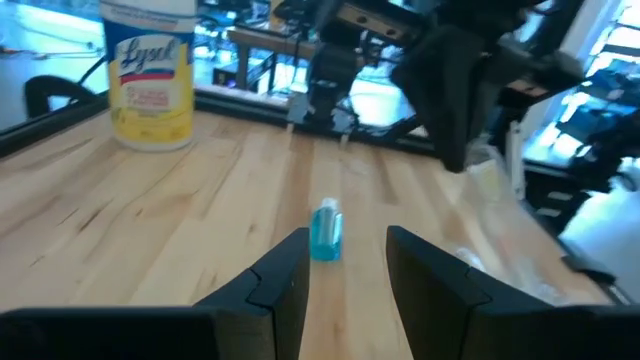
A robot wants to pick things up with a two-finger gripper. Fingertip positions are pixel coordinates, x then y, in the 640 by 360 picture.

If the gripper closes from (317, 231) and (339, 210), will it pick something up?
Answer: No

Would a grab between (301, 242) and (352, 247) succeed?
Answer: Yes

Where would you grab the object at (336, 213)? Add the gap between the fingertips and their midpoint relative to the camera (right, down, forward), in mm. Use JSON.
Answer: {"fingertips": [[301, 225], [348, 234]], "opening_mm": 54, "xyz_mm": [3, 54, 370]}

